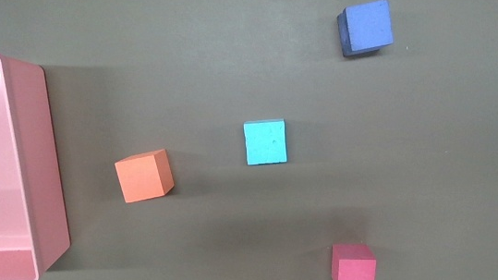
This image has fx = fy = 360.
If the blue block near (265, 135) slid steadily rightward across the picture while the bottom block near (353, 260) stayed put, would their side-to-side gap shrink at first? Yes.
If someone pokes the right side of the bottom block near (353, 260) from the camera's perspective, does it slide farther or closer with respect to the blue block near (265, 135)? Closer.
